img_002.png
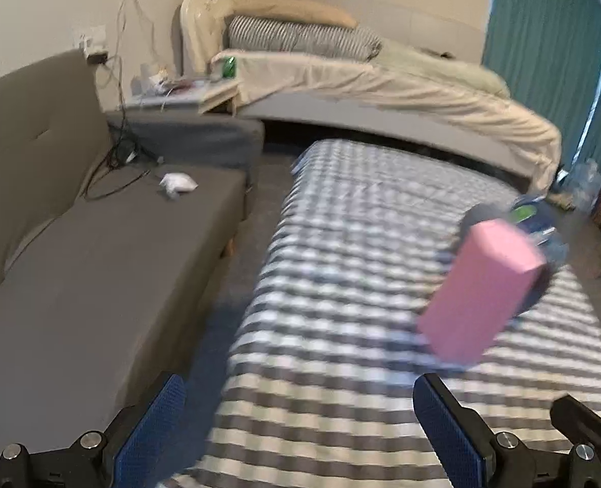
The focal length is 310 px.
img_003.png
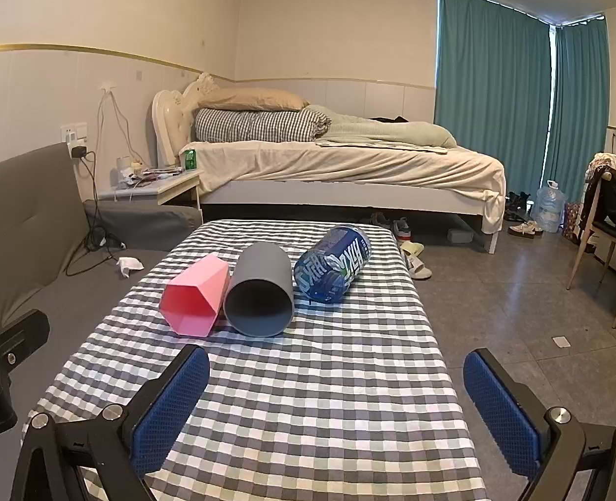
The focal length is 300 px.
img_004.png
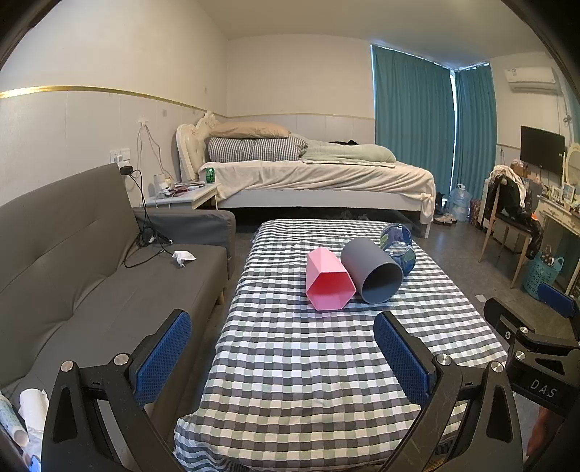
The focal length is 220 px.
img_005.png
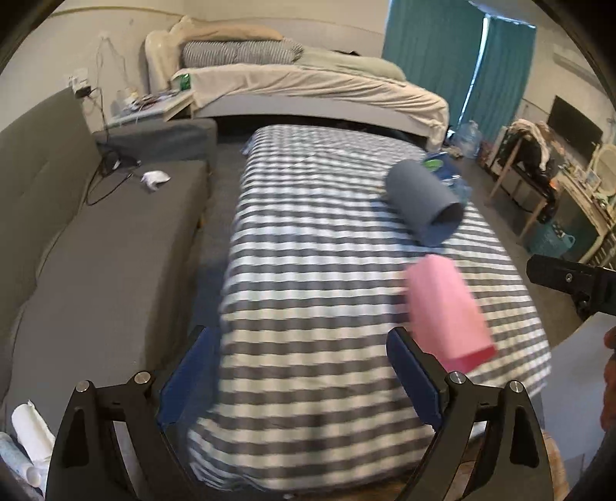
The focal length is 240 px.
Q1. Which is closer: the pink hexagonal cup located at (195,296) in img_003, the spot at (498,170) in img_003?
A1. Between the pink hexagonal cup located at (195,296) in img_003 and the spot at (498,170) in img_003, the one that comes first in depth is the pink hexagonal cup located at (195,296) in img_003.

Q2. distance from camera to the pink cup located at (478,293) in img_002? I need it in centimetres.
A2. Measured from the camera, the pink cup located at (478,293) in img_002 is 17.1 centimetres away.

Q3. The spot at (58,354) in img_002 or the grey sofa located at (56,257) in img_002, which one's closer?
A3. When the grey sofa located at (56,257) in img_002 and the spot at (58,354) in img_002 are compared by distance to the camera, the closer is the spot at (58,354) in img_002.

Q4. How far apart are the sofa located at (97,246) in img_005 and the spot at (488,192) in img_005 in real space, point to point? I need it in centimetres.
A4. The segment joining the sofa located at (97,246) in img_005 and the spot at (488,192) in img_005 has a length of 261.7 centimetres.

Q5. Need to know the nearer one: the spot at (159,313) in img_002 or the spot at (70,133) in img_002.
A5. Between the spot at (159,313) in img_002 and the spot at (70,133) in img_002, the one that comes first in depth is the spot at (159,313) in img_002.

